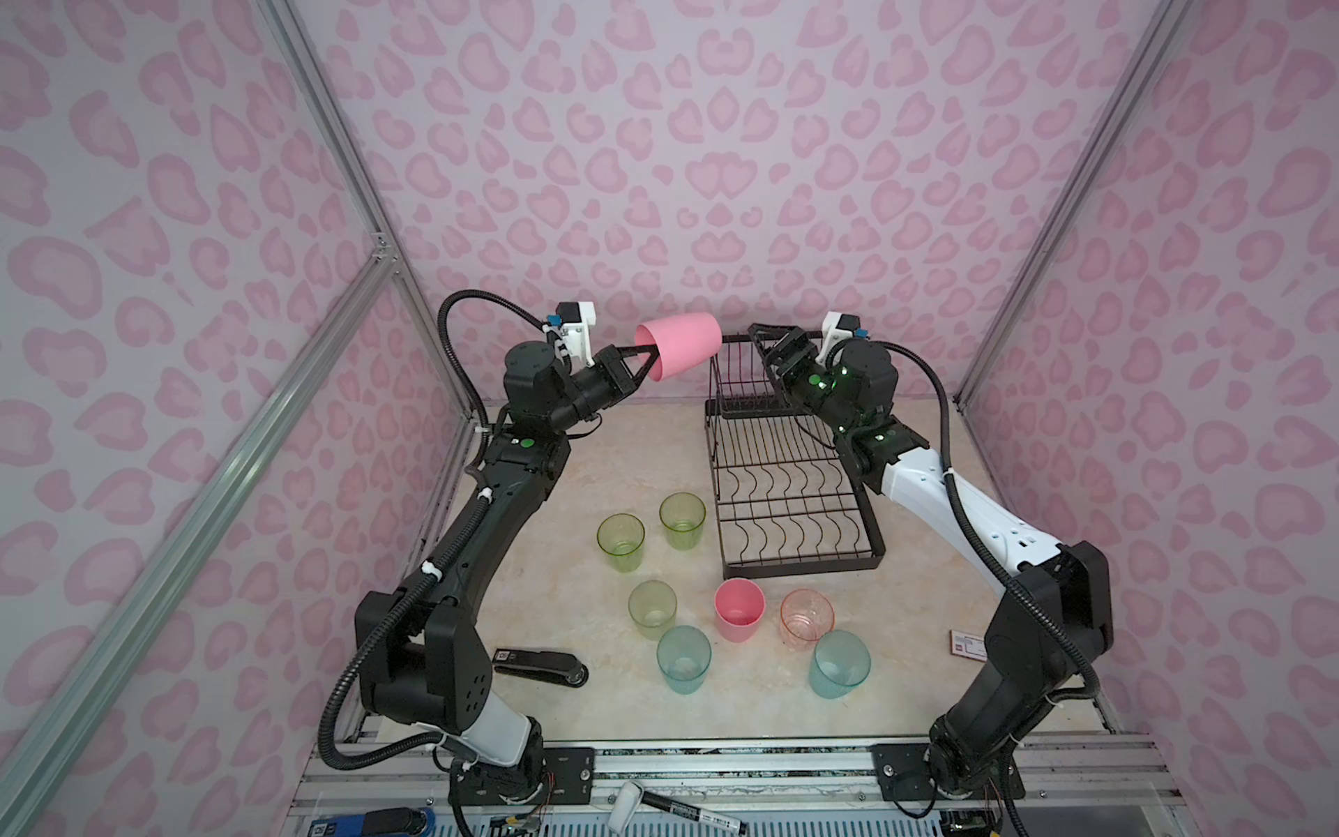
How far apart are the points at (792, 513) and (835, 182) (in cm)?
59.3
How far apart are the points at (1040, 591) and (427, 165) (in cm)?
102.4
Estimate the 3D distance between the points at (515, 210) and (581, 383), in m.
0.456
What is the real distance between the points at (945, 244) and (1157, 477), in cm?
51.7
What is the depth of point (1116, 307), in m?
0.837
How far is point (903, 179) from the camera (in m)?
0.891
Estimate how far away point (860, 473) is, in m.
0.622
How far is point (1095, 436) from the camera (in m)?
0.888
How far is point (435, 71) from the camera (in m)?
0.769
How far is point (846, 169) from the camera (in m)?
0.880
